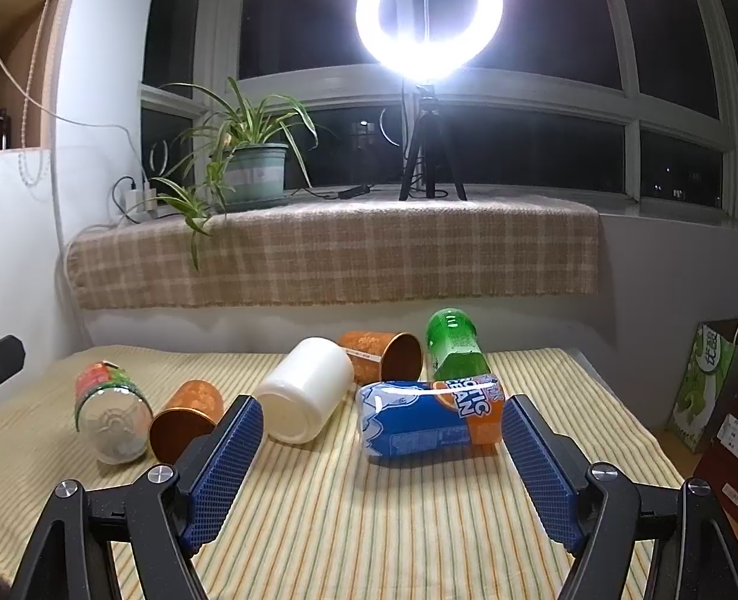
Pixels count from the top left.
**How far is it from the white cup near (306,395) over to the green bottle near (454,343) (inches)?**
Straight line: 6.8 inches.

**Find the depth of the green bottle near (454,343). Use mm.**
387 millimeters from the camera.

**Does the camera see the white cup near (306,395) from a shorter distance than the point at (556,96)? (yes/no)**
yes

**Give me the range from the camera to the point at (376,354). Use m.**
It's about 0.376 meters away.

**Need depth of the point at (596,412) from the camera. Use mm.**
318 millimeters from the camera.

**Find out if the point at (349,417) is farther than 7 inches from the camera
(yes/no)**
yes

